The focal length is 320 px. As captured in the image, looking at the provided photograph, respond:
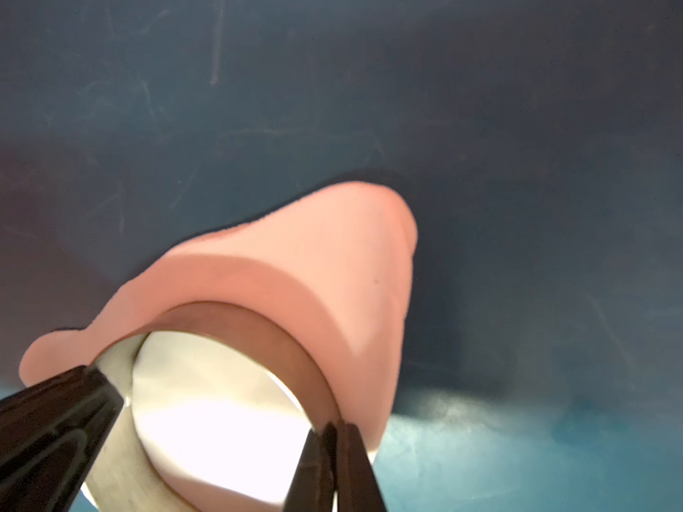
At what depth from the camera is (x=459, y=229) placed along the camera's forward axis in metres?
0.089

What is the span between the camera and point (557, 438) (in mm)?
97

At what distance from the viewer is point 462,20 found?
0.078m

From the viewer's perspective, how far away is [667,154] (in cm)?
7.8

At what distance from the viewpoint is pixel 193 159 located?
3.75 inches

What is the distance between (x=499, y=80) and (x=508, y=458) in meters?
0.100

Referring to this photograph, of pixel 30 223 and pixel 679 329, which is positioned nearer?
pixel 679 329

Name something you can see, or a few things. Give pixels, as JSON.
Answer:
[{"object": "metal ring", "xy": [112, 457]}]

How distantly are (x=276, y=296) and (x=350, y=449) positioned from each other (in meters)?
0.043

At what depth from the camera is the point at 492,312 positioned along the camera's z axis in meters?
0.092

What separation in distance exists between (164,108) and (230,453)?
0.348 feet

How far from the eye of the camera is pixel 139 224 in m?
0.102

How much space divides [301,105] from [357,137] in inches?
0.68

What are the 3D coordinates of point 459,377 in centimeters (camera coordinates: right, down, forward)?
(3.5, 3.4, 9.8)

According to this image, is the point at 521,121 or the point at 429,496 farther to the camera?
the point at 429,496

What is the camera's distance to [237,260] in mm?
97

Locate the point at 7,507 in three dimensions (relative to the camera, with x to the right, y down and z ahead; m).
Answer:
(-0.080, 0.056, 0.074)
